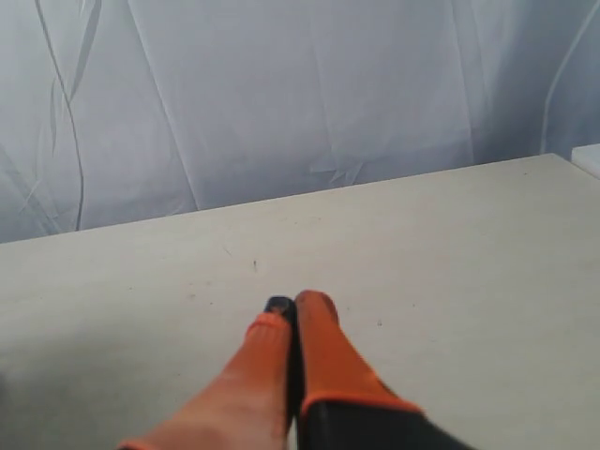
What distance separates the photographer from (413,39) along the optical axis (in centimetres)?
56.8

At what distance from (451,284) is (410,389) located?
118 millimetres

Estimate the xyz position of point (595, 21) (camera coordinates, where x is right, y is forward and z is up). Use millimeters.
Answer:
(350, 549, 220)

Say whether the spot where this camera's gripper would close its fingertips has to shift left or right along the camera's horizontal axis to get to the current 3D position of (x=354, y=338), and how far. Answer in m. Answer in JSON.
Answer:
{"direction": "right", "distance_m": 0.045}

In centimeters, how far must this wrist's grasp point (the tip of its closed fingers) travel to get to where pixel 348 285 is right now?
31.7

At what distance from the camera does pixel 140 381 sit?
1.234ft

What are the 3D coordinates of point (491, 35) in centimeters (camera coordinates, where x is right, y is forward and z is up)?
(23.2, 56.1, 20.7)

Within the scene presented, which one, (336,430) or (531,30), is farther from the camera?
(531,30)

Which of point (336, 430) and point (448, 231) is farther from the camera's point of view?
point (448, 231)

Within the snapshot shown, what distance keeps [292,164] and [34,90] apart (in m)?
0.360

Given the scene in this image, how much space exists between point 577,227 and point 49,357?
0.506 metres

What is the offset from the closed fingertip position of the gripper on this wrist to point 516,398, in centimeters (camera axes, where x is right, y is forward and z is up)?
(13.9, 17.7, -9.0)

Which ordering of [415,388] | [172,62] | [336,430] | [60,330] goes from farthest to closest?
[172,62]
[60,330]
[415,388]
[336,430]

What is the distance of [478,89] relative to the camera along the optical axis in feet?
1.937

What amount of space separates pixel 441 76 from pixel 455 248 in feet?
0.813

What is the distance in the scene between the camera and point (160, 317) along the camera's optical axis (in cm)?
44.5

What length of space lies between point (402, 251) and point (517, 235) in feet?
0.357

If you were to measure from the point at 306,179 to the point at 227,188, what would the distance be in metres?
0.117

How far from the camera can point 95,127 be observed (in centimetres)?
64.5

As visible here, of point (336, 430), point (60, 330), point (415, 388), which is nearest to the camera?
point (336, 430)

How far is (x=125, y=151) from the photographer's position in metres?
0.659

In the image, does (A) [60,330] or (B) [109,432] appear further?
(A) [60,330]

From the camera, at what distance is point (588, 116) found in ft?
1.968

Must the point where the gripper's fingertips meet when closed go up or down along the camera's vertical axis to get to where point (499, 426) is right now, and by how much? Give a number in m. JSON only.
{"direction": "down", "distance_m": 0.101}

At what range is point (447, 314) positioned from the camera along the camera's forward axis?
0.373 meters

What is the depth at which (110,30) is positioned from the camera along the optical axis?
58.5cm

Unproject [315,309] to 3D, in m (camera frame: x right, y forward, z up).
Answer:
(0.004, 0.106, -0.023)
